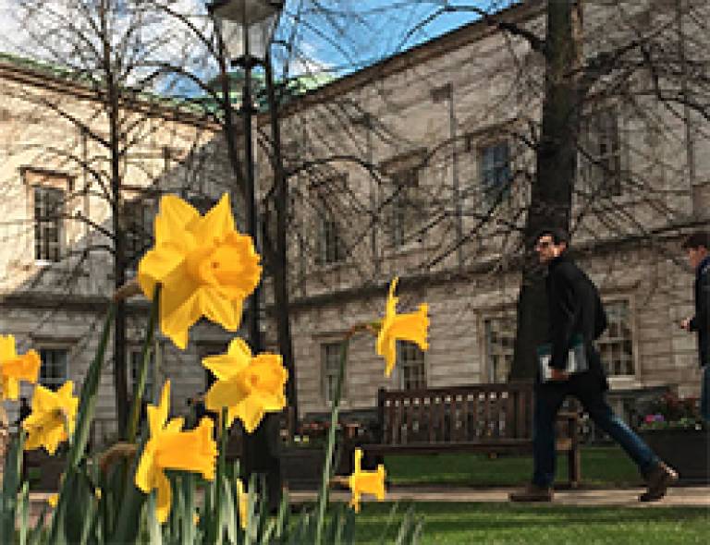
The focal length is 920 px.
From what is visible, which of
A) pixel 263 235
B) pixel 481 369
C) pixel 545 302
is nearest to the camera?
pixel 545 302

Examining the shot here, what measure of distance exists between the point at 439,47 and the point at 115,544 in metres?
26.7

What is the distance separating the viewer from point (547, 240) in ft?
22.2

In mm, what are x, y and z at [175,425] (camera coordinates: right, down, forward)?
(-309, 263, 1577)

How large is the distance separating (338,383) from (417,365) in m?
25.9

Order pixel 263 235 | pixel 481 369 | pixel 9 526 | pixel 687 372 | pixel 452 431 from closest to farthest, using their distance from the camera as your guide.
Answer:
pixel 9 526 → pixel 452 431 → pixel 263 235 → pixel 687 372 → pixel 481 369

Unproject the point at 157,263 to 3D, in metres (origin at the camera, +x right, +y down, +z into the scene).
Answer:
(-0.27, -0.01, 1.27)

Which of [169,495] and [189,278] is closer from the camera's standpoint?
[189,278]

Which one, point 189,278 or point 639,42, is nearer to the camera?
point 189,278

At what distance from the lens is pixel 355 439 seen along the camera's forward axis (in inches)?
397

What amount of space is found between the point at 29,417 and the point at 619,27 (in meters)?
10.4

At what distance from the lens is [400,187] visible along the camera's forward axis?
11477 millimetres

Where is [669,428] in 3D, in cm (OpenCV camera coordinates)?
(299, 148, 872)

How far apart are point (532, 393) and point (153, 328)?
838 cm

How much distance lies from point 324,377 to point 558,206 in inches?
803

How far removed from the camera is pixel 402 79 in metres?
28.8

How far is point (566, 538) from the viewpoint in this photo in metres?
5.11

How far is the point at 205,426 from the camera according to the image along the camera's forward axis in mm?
1582

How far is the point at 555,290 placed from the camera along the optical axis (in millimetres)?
6887

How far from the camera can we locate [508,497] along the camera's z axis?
7.68 meters

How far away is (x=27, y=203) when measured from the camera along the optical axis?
92.0 feet

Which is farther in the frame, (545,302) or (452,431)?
(545,302)

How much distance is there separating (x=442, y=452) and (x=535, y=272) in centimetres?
277
